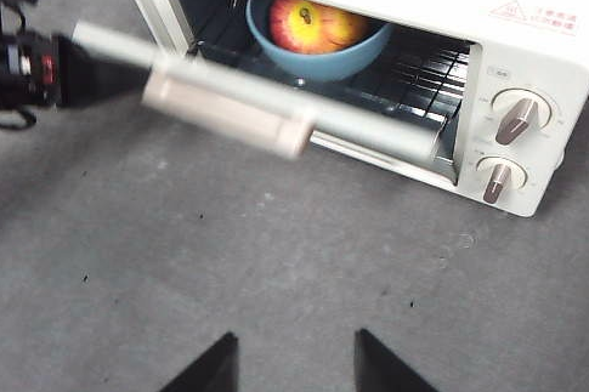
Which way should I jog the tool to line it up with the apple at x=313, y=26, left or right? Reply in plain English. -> Pretty sure it's right.
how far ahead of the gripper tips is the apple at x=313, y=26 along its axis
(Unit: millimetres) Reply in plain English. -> Close to 342 mm.
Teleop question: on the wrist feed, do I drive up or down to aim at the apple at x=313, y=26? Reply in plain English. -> That's a move up.
